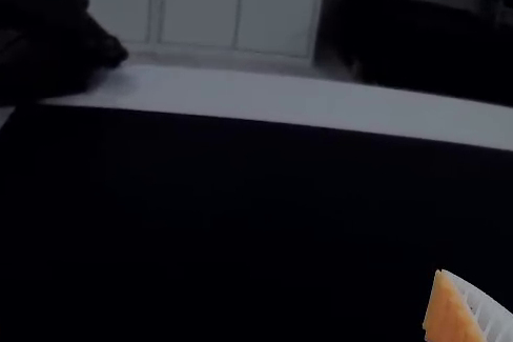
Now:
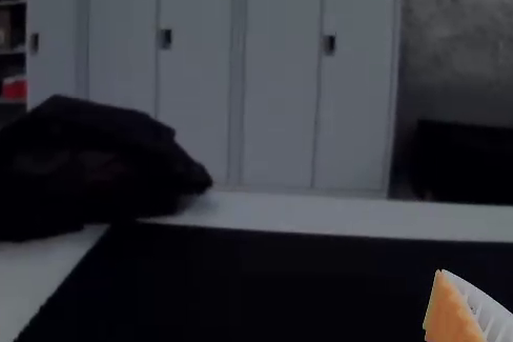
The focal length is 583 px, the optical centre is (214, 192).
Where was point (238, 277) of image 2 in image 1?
[153, 172]
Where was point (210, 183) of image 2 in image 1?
[126, 55]
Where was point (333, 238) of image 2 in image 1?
[260, 124]
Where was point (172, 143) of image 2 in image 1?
[85, 15]
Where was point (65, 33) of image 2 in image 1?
out of view
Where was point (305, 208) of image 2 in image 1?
[229, 85]
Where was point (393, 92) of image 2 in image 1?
out of view
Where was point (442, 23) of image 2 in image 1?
out of view
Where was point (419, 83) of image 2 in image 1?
out of view
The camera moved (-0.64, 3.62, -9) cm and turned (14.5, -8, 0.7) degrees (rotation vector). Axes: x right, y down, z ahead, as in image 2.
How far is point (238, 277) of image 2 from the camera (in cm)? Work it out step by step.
Same point in image 1: (153, 172)
Lens distortion: small
Corrected for the turn = (153, 172) rotated by (-14.5, 8, -0.7) degrees = (235, 322)
Shift in y = 322 - 277 = 45 px
Pixels from centre = 322 - 192 = 130 px
Depth = (focal length · move down - pixels from centre · move ahead) / shift = (583 · 3.62 - 130 · (-9)) / 45 = (2110.46 - (-1170)) / 45 = 3280.46 / 45 = 72.9 cm
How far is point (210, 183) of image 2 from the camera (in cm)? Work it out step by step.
Same point in image 1: (126, 55)
Lens distortion: too large to triangulate
Depth ≈ 107.5 cm
